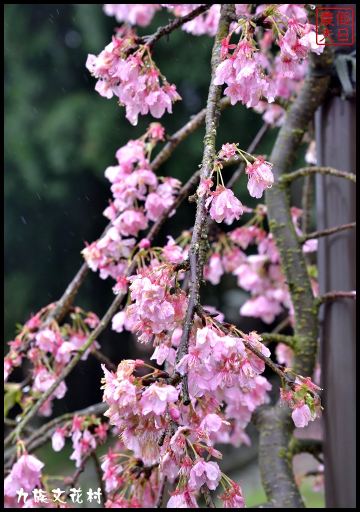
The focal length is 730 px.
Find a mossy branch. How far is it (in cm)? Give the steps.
Pixel: (317, 171)
Opposite edges: (282, 175), (355, 174)
Apparent size = √((355 − 282)² + (175 − 174)²) = 73 px
True size ≈ 8.3 cm
Distance = focal length × true size ÷ apparent size = 730 × 8.3 ÷ 73 = 83.0 cm
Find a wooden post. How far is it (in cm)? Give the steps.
Pixel: (340, 308)
Opposite edges: (337, 97), (340, 505)
Apparent size = √((340 − 337)² + (505 − 97)²) = 408 px
True size ≈ 48.2 cm
Distance = focal length × true size ÷ apparent size = 730 × 48.2 ÷ 408 = 86.2 cm
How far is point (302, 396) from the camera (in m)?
0.589
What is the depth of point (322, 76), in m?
0.882
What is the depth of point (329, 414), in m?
0.840
